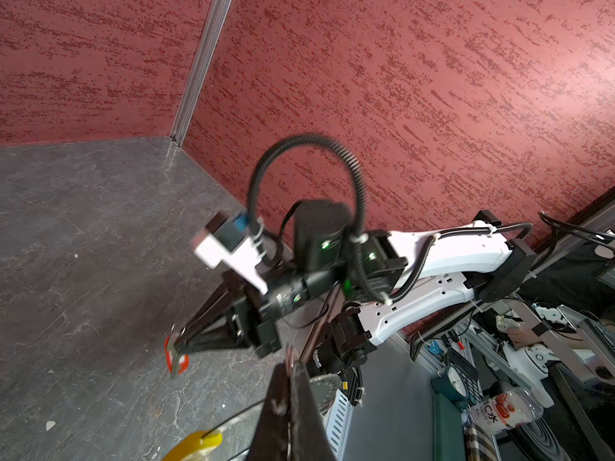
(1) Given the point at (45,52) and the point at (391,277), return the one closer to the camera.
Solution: Going with the point at (391,277).
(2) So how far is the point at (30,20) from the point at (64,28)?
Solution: I get 52 millimeters.
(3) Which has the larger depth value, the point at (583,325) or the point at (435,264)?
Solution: The point at (583,325).
